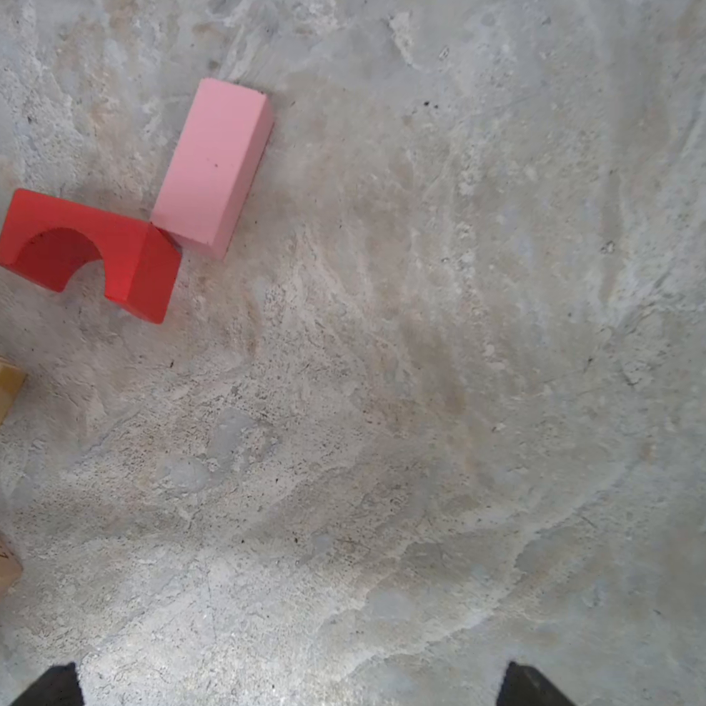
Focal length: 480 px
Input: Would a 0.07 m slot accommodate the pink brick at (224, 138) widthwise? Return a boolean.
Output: true
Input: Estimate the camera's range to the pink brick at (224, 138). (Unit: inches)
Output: 7.4 in
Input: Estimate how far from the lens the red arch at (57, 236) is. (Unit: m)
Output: 0.187 m
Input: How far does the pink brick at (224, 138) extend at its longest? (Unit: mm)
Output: 63 mm
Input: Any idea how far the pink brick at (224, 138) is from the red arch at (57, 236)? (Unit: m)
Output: 0.074 m
